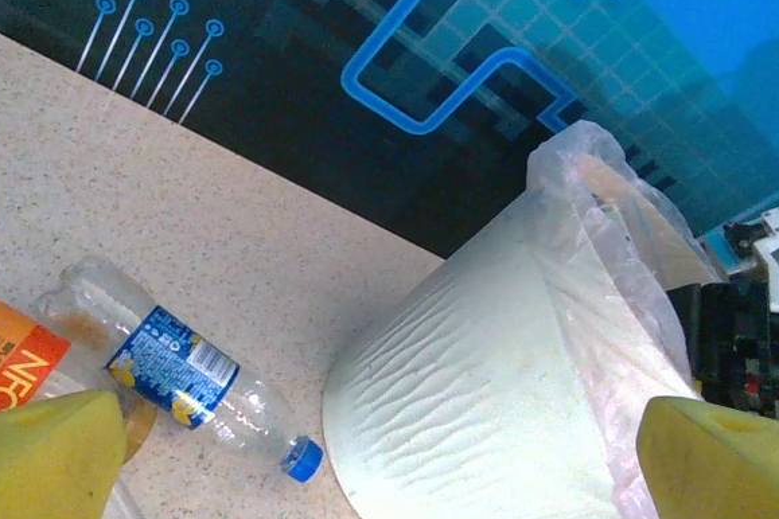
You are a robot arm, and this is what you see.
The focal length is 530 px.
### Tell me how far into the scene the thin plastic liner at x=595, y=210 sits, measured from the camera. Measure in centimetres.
It's roughly 30.3 cm from the lens.

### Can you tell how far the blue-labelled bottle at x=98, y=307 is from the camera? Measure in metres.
Around 0.352 m.

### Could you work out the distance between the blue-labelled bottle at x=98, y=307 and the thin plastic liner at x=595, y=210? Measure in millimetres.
324 mm

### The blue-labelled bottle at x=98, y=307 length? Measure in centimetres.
That's around 22.9 cm.

